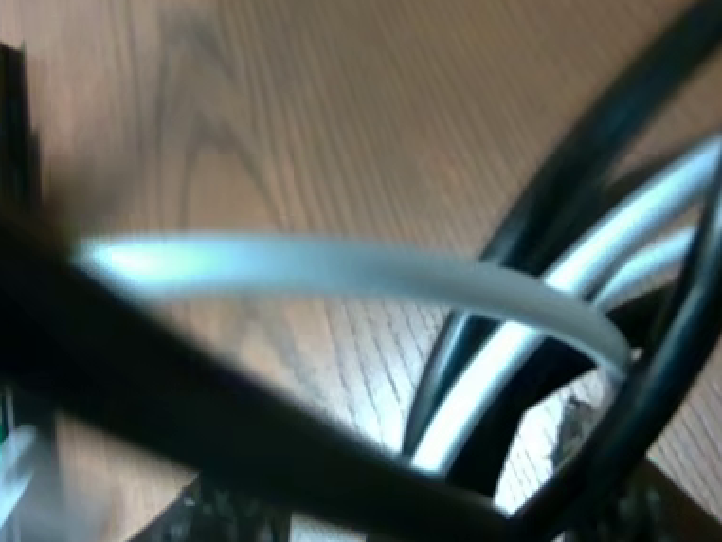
Camera distance of point [342, 321]? I need it in cm. Just the number.
=> 25.8
How far does the camera sit from point [285, 220]? I need it in cm. Just the number.
=> 29.1
Depth check: is point [33, 523] in front of point [36, 112] from the camera's point of view? (Y/N)
=> Y
What's the z-distance of point [306, 29] from the camera? I need it in cm. Just the number.
=> 31.0
Distance of point [36, 112] relative to point [285, 220]? I need it in cm. Just the number.
=> 30.4
Find which of point [306, 184] and point [499, 215] lies farther from the camera.
=> point [306, 184]
